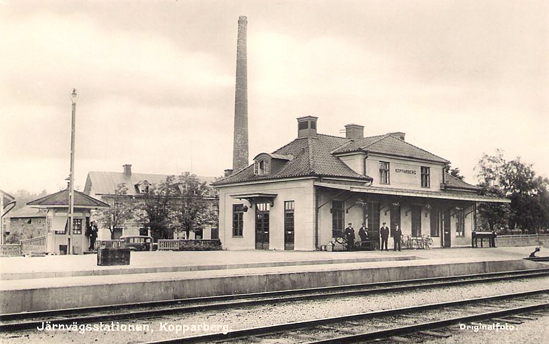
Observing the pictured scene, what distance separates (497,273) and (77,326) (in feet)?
47.6

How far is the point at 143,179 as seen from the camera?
205 feet

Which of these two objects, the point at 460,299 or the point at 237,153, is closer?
the point at 460,299

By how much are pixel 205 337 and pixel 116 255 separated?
8634mm

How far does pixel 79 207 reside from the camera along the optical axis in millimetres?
22719

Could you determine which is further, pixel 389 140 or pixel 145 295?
pixel 389 140

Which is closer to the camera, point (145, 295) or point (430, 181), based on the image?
point (145, 295)

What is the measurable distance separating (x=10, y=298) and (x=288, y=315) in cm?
483

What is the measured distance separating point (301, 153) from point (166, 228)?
53.5 feet

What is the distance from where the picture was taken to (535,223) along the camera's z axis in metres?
44.7

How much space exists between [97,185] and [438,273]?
45.3 meters

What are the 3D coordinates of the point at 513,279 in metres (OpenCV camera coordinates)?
(7.15, 3.22, 17.70)

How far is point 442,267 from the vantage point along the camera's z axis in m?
18.4

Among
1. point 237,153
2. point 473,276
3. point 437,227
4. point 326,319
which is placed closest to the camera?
point 326,319

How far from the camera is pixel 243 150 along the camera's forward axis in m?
41.3

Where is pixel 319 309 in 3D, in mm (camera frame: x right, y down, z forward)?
(848, 2608, 11219)

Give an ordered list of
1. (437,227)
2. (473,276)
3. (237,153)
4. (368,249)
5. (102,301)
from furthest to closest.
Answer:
(237,153) > (437,227) > (368,249) > (473,276) > (102,301)

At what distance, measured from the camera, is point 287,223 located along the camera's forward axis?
2898 centimetres

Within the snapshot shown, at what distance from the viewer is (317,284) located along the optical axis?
49.3ft

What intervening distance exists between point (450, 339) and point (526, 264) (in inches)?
589

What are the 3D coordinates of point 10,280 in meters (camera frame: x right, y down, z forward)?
(-5.74, 2.35, 12.84)

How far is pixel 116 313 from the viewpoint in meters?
10.4

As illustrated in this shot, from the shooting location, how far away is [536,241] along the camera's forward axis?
39719 millimetres
